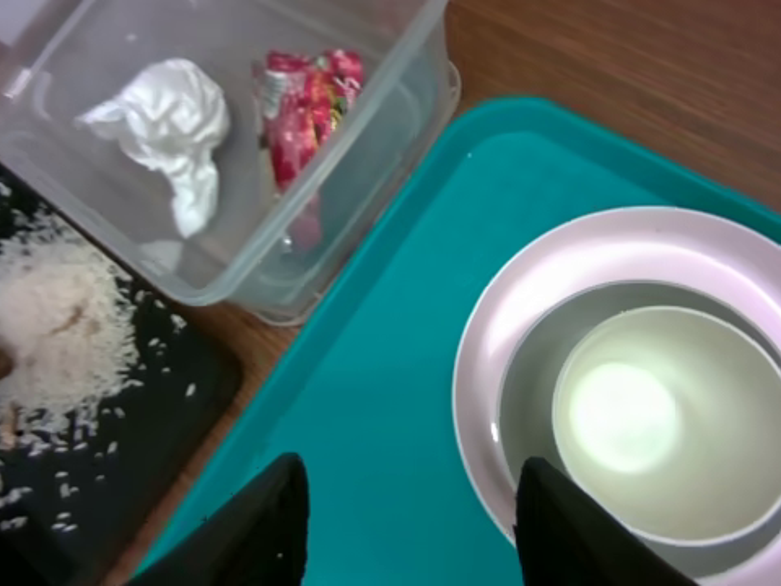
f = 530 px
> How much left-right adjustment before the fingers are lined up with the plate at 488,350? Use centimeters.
Lining my fingers up with the plate at 488,350 takes a sideways move of 4.0 centimeters to the right.
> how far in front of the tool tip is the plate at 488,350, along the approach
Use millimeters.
In the gripper's forward direction, the gap from the tips to the plate at 488,350 measures 164 millimeters.
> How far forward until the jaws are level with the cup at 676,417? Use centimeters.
The gripper's remaining advance to be level with the cup at 676,417 is 13.6 centimeters.
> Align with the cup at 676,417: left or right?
For alignment with the cup at 676,417, the direction of travel is right.
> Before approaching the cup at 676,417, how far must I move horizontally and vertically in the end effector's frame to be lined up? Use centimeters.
The sideways and vertical offset from the gripper's axis to the cup at 676,417 is 12.8 centimeters to the right and 9.0 centimeters down.
